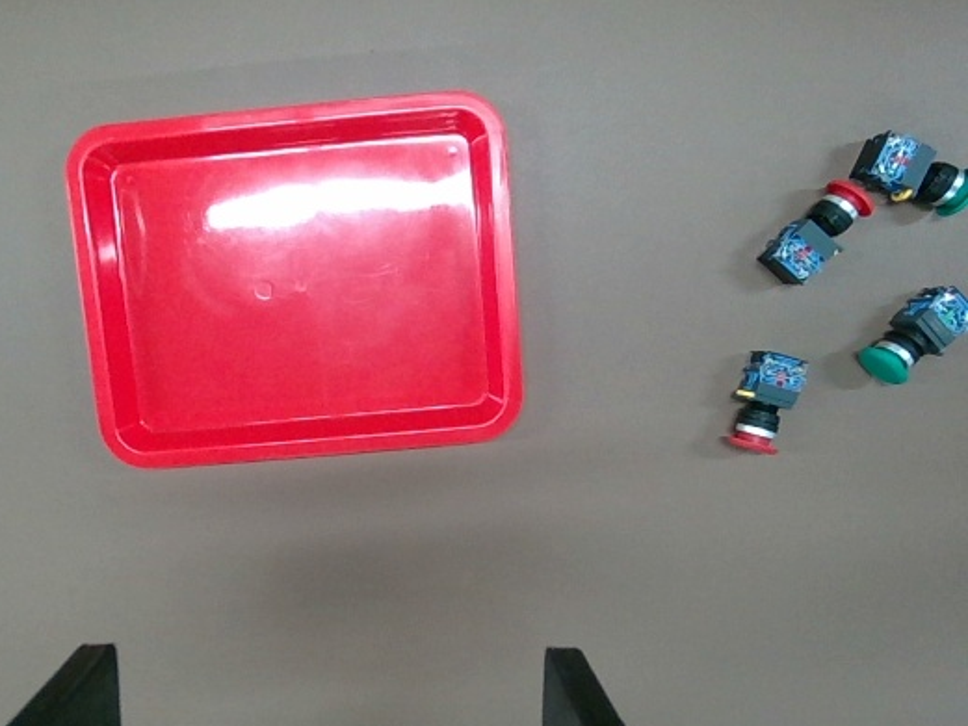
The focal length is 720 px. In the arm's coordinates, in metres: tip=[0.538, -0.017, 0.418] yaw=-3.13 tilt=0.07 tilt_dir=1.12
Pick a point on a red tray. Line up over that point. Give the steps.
Red tray: pixel (296, 270)
Going straight down, the gripper lands at: (382, 388)
Gap right in the picture ≈ -0.067 m
Gap up in the picture ≈ 0.096 m
Picture right, in the arm's axes = (cos(yaw), sin(yaw)) = (cos(-3.13), sin(-3.13)) = (-1.000, -0.012)
Picture up, in the arm's axes = (-sin(yaw), cos(yaw)) = (0.012, -1.000)
Move = gap right * picture right + gap up * picture up = -0.067 * (-1.000, -0.012) + 0.096 * (0.012, -1.000) = (0.068, -0.095) m
Target = tip + move = (0.538, -0.017) + (0.068, -0.095) = (0.606, -0.112) m
Distance to move = sqrt(0.068^2 + (-0.095)^2) = 0.117 m
Already lined up (within 0.02 m)? 0.117 >= 0.02, so no
